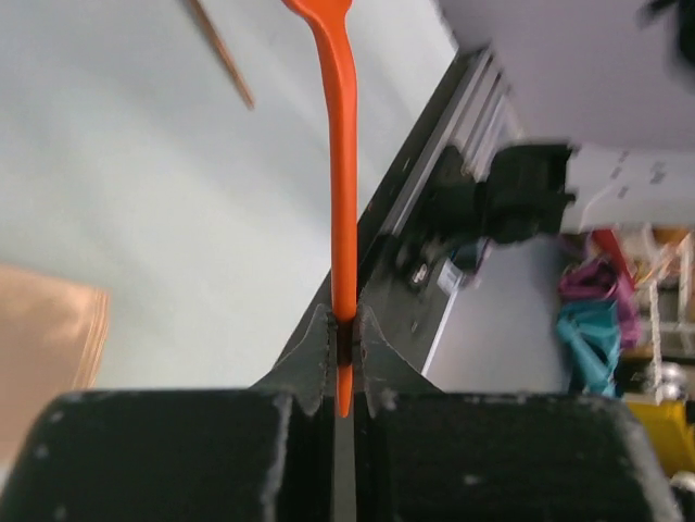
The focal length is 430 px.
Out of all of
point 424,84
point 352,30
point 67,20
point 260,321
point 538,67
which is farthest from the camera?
point 538,67

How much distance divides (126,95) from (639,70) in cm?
62.4

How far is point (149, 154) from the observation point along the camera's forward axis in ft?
0.900

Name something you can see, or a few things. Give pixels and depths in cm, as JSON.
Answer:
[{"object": "orange fork", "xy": [342, 163], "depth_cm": 10.7}]

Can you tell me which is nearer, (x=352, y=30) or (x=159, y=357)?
(x=159, y=357)

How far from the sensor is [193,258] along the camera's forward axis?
29.0 centimetres

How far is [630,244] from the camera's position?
82.2 centimetres

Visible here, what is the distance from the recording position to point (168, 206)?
0.281 metres

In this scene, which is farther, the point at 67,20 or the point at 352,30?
the point at 352,30

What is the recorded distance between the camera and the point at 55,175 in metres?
0.237

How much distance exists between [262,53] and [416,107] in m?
0.208

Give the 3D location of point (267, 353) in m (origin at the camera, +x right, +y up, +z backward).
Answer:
(-0.064, -0.069, -0.326)

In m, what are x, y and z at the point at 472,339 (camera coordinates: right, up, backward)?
(0.152, -0.094, -0.530)

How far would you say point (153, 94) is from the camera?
27.9 cm

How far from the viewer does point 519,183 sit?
38.0cm

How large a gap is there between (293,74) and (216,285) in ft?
0.640

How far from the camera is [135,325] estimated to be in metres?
0.261

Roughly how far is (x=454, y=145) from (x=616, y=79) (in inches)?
10.64
